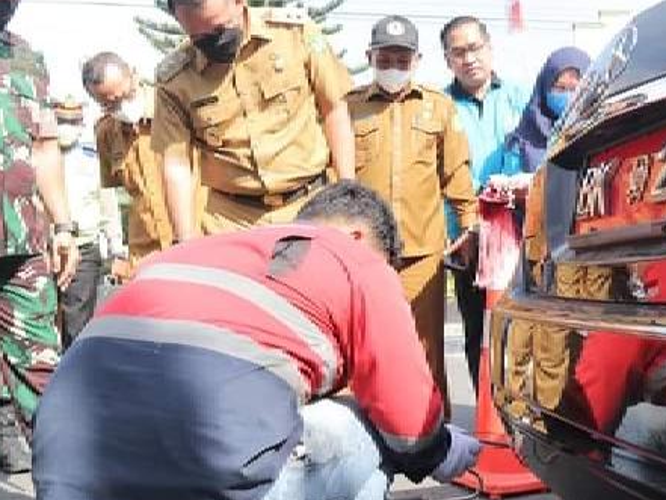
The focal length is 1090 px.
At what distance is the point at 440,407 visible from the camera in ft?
6.55

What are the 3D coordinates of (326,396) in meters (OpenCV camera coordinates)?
(-0.01, 0.28, 2.07)

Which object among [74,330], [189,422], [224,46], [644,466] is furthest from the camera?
[74,330]

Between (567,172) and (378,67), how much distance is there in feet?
8.57

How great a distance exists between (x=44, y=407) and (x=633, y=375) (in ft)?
3.30

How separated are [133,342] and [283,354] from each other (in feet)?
0.82

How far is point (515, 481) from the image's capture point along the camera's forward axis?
11.2 ft

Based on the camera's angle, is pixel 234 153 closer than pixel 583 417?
No

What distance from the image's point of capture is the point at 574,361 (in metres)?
1.65

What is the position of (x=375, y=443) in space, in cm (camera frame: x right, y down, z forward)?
(8, 37, 207)

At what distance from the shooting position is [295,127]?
3.51 metres

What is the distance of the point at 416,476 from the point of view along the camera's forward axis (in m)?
2.11

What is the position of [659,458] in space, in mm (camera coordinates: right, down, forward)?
(422, 270, 1398)

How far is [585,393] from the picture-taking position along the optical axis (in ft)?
5.30

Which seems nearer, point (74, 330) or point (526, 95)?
point (526, 95)

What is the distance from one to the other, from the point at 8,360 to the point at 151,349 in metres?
1.81

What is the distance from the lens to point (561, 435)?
1719mm

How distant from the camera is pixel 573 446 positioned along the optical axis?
5.46ft

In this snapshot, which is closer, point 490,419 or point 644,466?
point 644,466

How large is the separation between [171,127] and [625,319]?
2.36 meters

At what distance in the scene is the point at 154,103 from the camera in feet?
12.0

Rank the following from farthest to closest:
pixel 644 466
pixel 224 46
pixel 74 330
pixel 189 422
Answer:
pixel 74 330
pixel 224 46
pixel 189 422
pixel 644 466

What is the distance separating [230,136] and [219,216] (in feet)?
0.93
